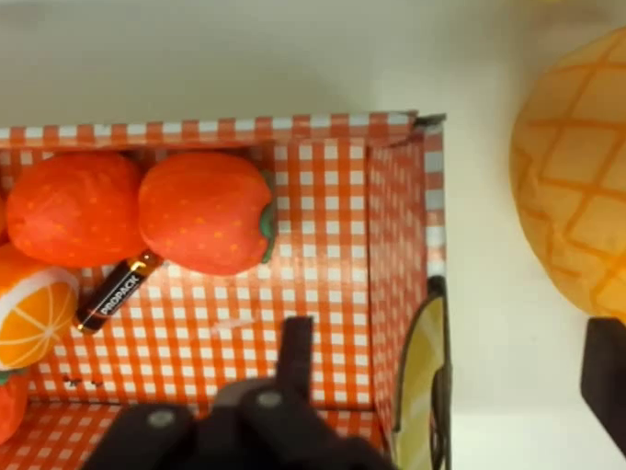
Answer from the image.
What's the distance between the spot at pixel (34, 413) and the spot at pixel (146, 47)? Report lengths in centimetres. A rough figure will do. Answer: 19 centimetres
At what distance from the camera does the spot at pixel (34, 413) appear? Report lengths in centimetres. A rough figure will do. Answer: 34 centimetres
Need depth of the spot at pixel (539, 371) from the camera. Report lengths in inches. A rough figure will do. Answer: 12 inches
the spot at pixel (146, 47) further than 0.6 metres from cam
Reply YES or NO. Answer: NO
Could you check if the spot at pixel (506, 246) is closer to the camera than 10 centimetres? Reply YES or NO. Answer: NO
